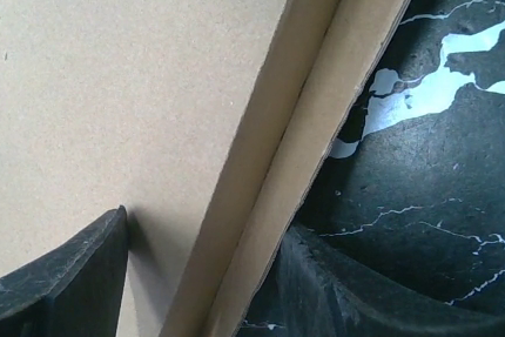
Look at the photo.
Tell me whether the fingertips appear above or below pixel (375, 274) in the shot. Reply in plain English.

The fingertips appear above pixel (375, 274) in the shot.

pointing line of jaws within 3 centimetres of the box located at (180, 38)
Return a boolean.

False

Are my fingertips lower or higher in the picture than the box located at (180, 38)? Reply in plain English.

In the picture, the fingertips appear lower than the box located at (180, 38).

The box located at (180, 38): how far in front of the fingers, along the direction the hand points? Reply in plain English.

In the pointing direction, the distance still to close between the jaws and the box located at (180, 38) is 3.1 centimetres.

